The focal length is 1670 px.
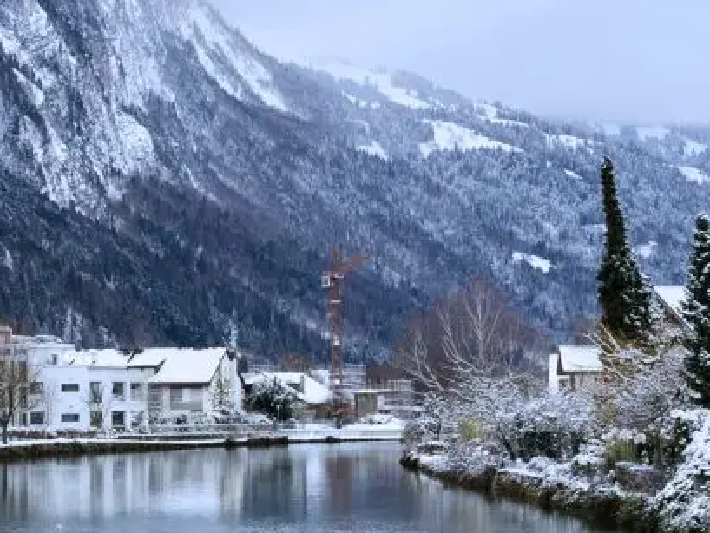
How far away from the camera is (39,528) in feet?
177

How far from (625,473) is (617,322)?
19.4 m

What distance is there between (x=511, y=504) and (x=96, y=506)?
53.2 feet

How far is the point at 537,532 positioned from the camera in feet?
170

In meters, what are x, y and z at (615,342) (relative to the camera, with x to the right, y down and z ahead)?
(10.43, 3.07, 67.42)

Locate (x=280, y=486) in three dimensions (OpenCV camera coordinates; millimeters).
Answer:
(-3558, 10490, 79090)

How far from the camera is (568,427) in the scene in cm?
6888

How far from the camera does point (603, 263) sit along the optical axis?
79526 millimetres

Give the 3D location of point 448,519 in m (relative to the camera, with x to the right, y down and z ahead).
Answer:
(3.20, 8.69, 57.28)

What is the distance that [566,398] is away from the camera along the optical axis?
71781 mm

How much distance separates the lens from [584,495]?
189ft

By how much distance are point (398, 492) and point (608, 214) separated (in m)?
16.5

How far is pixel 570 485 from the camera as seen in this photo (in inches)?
2362

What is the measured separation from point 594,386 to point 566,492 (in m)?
12.4

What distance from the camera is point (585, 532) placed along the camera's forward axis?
2011 inches

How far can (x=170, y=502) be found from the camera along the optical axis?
67832 mm
